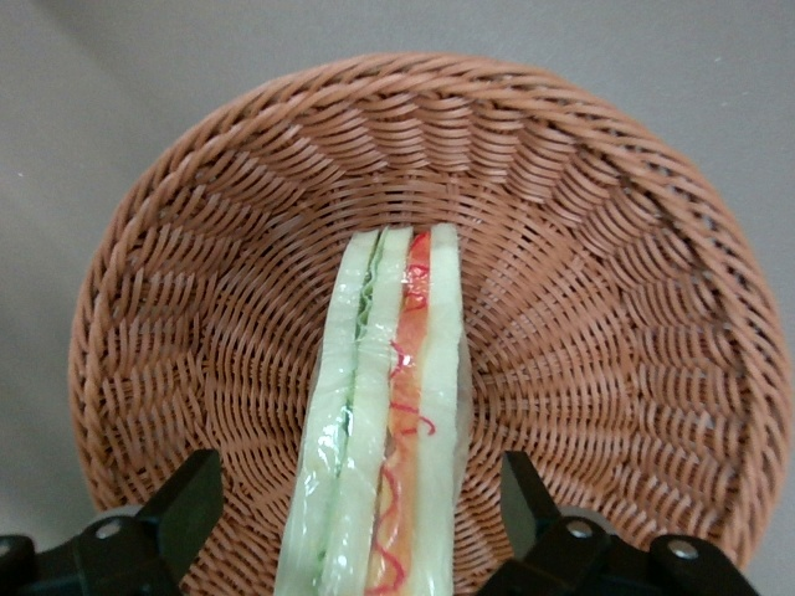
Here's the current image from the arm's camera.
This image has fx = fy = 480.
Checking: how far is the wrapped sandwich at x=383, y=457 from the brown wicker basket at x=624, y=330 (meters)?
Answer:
0.136 m
